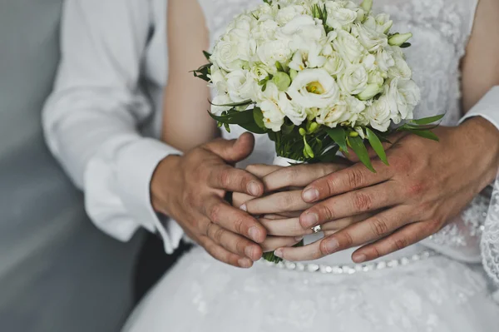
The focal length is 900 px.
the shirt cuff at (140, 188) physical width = 8 cm
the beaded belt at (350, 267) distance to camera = 87 cm
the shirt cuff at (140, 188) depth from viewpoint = 94 cm
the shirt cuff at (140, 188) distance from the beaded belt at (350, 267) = 23 cm
